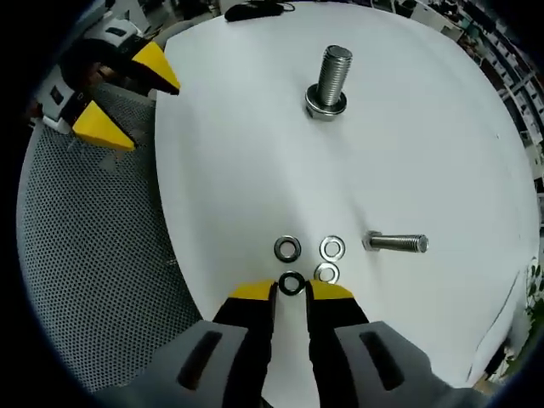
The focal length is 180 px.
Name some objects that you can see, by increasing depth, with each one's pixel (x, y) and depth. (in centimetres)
silver metal bolt: [374, 240]; 11.7 cm
silver metal bolt: [325, 99]; 12.3 cm

